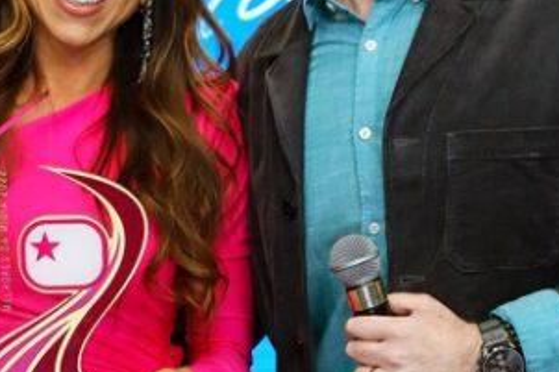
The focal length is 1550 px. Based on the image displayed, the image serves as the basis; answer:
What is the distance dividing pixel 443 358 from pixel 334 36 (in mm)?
541

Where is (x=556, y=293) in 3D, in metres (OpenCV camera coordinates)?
(0.35, 0.14, 2.05)

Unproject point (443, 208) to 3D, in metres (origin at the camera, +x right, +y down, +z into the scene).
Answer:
(0.22, 0.03, 2.12)

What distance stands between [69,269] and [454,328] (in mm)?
573

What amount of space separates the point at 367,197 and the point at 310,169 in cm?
9

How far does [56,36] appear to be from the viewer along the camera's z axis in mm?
2278

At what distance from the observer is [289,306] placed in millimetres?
2205

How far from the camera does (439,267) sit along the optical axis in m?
2.12

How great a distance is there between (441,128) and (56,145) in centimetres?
58

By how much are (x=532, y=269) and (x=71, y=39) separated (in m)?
0.73

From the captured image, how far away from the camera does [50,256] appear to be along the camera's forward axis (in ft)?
7.31

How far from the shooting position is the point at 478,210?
2115 millimetres

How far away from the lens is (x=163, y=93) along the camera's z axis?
2.36 metres

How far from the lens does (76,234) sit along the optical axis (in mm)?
2229

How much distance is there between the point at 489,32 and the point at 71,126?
64 cm

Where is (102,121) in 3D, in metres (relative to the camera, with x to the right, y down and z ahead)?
(-0.27, -0.10, 2.34)

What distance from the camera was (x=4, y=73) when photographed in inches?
91.6

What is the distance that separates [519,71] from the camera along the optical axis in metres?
2.11
